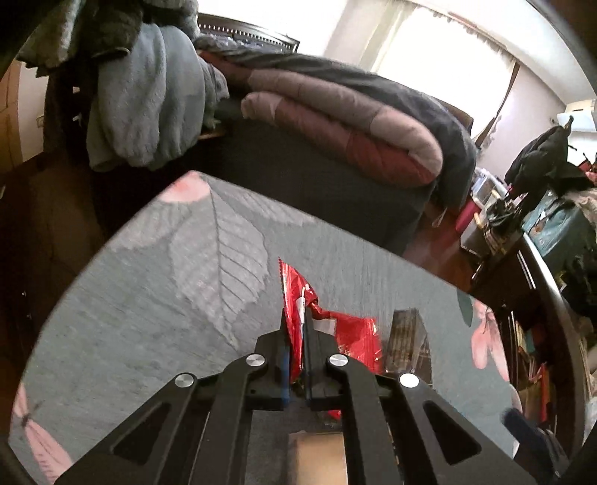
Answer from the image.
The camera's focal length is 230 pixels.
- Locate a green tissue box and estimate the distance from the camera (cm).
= Not in view
